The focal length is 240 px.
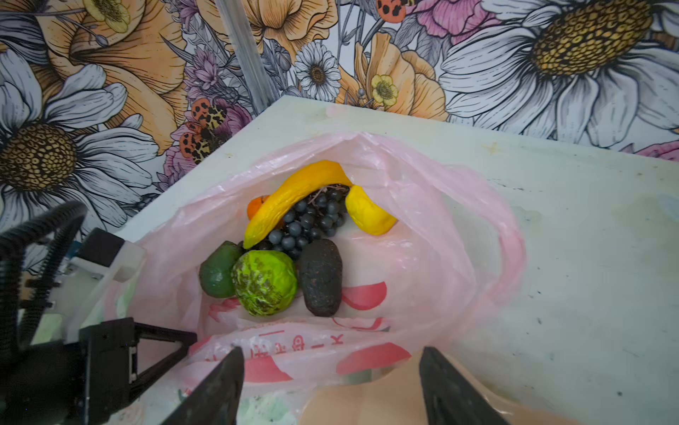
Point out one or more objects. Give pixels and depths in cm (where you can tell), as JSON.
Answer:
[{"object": "peach scalloped dish", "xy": [368, 404], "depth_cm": 18.1}, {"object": "pink plastic bag", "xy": [433, 236]}, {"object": "yellow banana", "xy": [294, 193], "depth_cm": 30.4}, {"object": "yellow lemon", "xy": [368, 215], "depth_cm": 30.4}, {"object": "dark avocado", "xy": [321, 282], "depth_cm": 26.1}, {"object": "green fruit", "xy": [216, 270], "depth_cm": 28.6}]

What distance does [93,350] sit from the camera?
0.556 feet

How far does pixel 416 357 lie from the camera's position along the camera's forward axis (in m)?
0.192

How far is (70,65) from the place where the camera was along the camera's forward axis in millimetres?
372

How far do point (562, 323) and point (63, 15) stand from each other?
73.9cm

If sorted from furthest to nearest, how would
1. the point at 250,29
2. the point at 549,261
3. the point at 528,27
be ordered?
the point at 250,29
the point at 528,27
the point at 549,261

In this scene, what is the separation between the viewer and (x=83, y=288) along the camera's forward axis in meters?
0.189

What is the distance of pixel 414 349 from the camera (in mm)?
199

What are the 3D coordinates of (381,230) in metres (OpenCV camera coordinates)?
(0.065, 0.011, 0.323)

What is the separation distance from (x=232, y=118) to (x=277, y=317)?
0.524 m

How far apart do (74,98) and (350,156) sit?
1.553 feet

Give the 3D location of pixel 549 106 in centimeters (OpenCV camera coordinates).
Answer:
(32.9, -16.5, 36.2)

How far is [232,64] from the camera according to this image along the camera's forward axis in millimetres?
574

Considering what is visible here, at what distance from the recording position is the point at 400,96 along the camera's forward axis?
47.5 cm

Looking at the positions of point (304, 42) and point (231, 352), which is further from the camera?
point (304, 42)

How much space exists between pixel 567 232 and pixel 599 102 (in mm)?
191

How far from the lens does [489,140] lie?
1.335 feet
